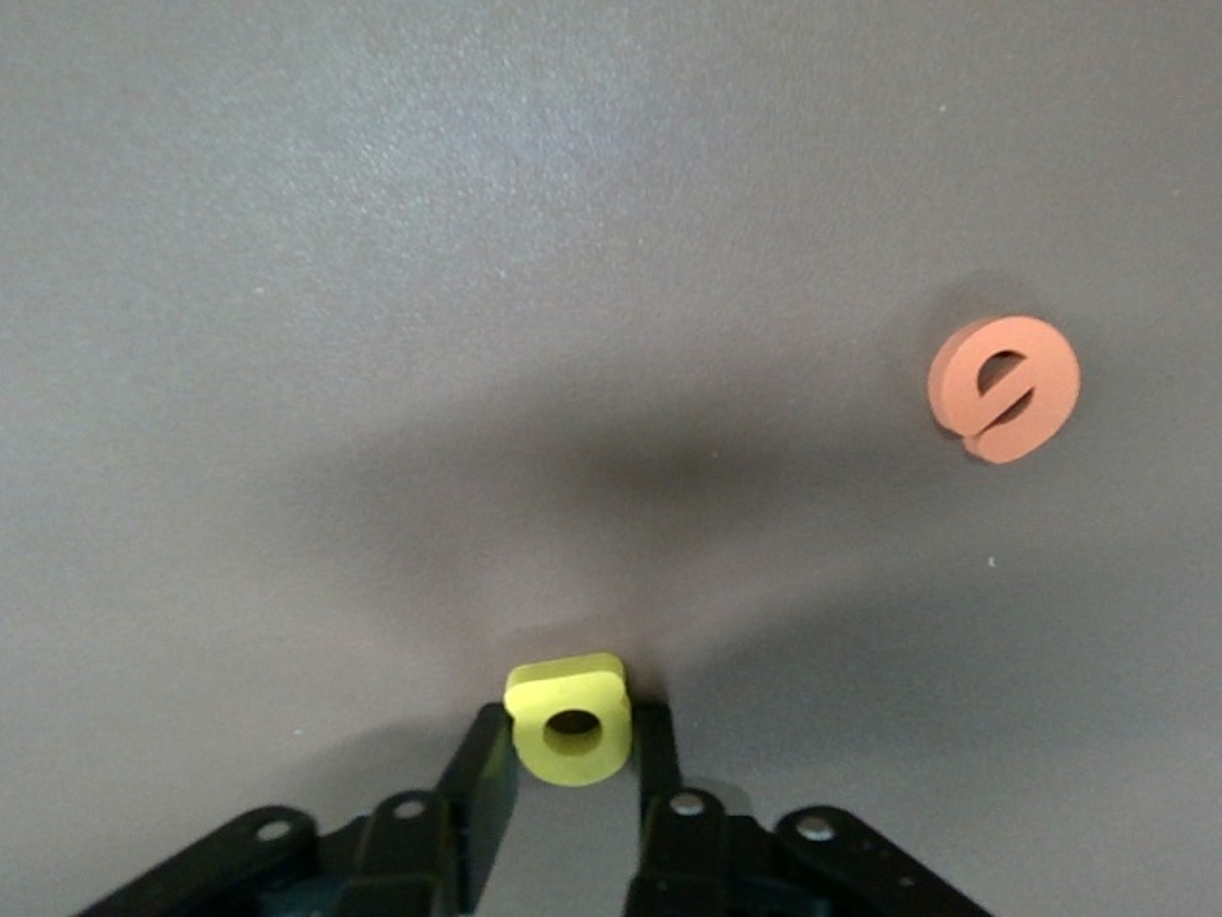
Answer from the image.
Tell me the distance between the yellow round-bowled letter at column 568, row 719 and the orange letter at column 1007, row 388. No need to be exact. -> As the crow flies, the yellow round-bowled letter at column 568, row 719 to the orange letter at column 1007, row 388 is 11 cm.
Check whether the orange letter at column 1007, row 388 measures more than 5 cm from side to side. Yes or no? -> no
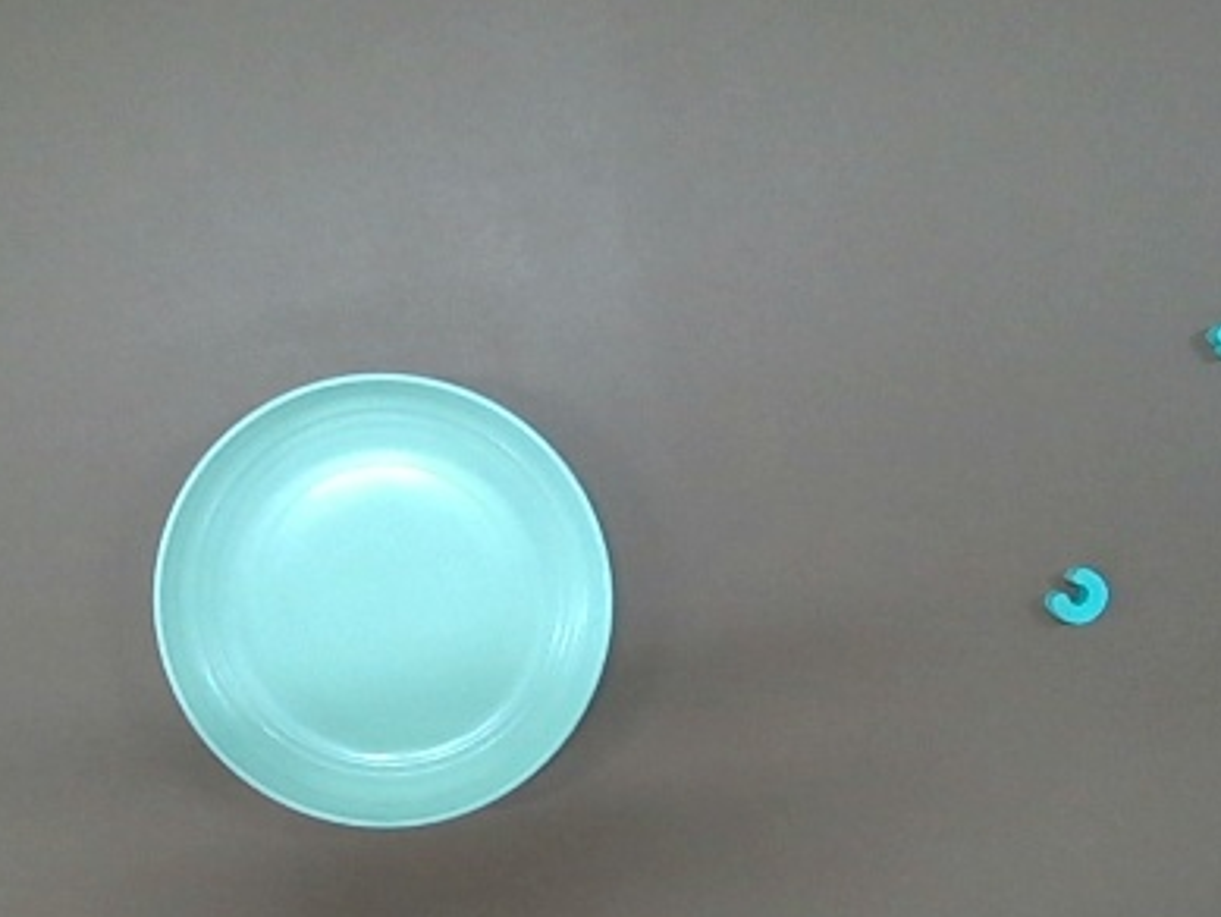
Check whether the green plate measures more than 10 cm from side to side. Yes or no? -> yes
